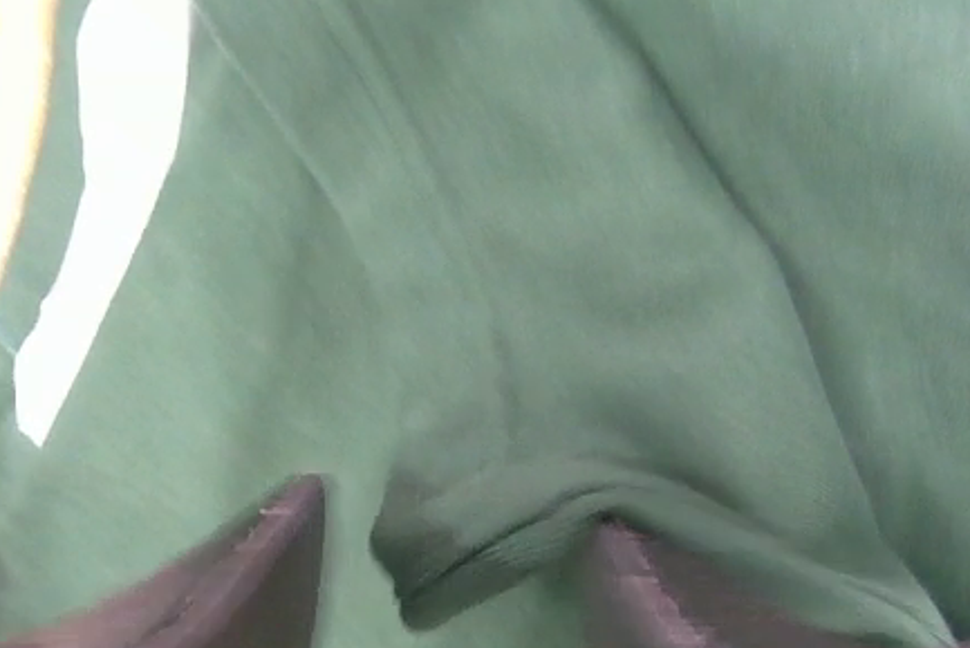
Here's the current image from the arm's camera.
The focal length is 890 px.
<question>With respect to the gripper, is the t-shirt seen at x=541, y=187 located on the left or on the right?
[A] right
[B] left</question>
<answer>A</answer>
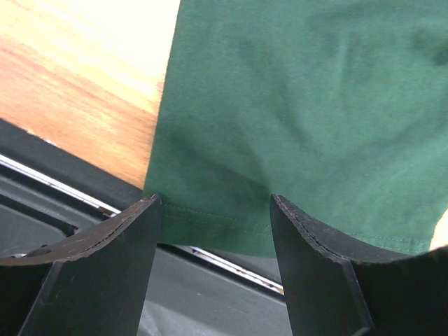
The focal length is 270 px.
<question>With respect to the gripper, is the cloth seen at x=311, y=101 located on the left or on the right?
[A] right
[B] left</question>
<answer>A</answer>
